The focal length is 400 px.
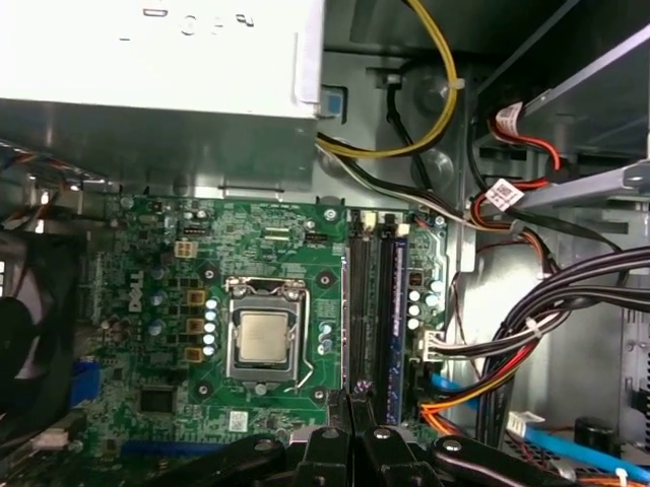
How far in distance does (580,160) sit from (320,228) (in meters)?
0.190

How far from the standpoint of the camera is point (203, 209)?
0.860 ft

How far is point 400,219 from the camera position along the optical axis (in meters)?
0.267

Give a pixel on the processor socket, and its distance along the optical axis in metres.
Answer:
(262,340), 0.256 metres

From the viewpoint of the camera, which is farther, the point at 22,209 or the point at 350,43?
the point at 350,43

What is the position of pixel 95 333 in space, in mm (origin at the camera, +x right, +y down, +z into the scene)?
(-144, 53, 253)

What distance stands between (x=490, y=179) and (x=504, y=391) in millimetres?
139

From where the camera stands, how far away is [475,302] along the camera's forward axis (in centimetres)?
28.6

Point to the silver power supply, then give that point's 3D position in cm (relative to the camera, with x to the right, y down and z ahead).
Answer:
[153,61], at (-5.2, -5.8, 12.2)

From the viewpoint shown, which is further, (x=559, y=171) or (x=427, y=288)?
(x=427, y=288)

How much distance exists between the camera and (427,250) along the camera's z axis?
269 millimetres

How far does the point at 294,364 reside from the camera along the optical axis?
258 millimetres

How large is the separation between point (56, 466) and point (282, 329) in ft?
0.492

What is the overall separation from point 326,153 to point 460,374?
0.176 metres

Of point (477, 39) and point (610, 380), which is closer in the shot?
point (477, 39)

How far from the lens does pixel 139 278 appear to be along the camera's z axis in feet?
0.852

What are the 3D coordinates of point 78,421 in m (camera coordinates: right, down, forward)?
(-0.153, 0.108, 0.248)

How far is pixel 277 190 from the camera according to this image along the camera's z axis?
0.272 metres

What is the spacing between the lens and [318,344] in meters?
0.265
